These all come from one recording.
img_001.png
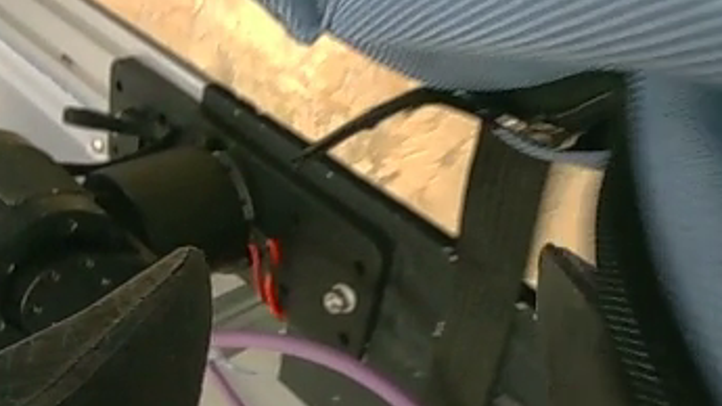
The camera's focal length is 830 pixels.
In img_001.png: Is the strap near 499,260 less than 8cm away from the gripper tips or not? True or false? False.
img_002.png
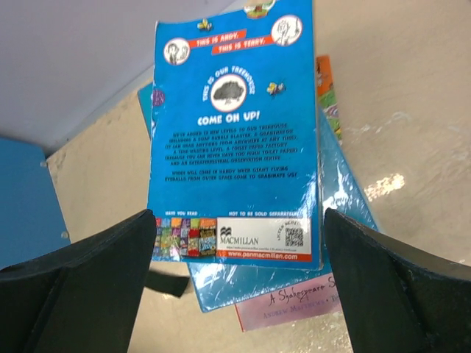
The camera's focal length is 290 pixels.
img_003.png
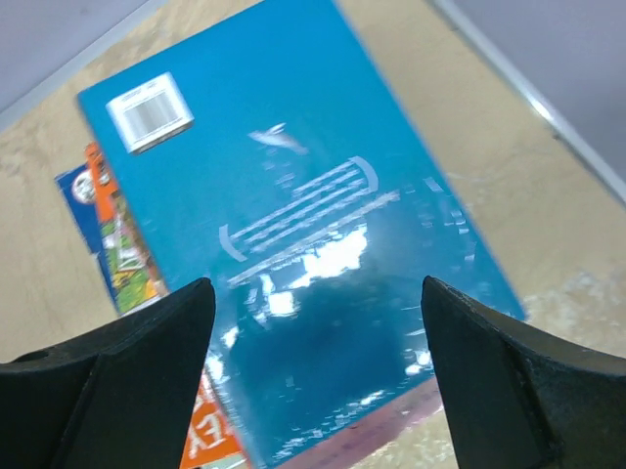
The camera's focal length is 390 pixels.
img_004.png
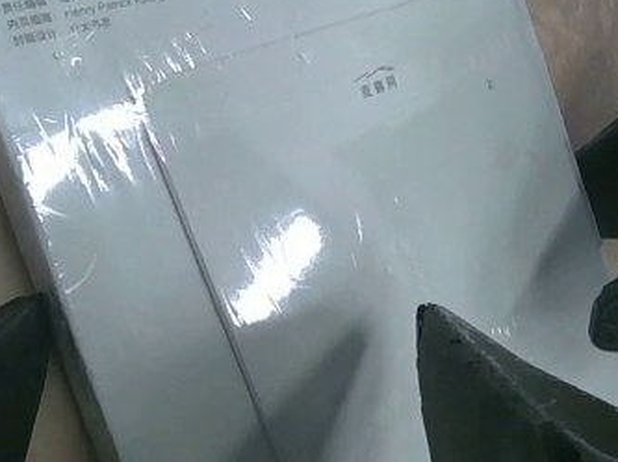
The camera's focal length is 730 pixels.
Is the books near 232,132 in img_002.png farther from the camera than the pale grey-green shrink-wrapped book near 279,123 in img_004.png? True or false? True.
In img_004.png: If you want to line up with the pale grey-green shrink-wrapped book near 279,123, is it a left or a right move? Right.
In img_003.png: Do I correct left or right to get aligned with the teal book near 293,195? Left.
